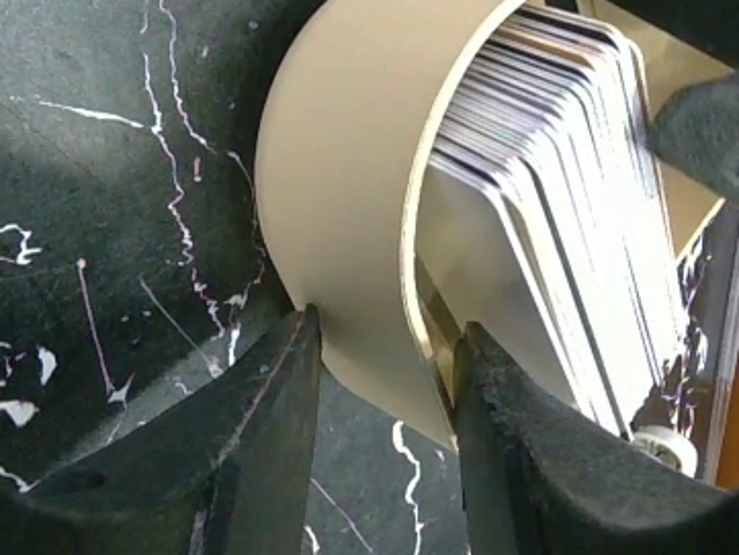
### Estimate how far from the lens point 340,521 is. (in millimeters)
~206 mm.

### Estimate how far from the lens point 160,314 is. (in millimeters)
~144 mm.

### Where along the depth axis is point 199,166, counting from the camera? (in millimeters)
~140 mm.

### Please report the distance between the lens and point 19,17. (in millimeters)
~110 mm.

### What's the camera's distance to point 125,279? (in millimeters)
~137 mm.

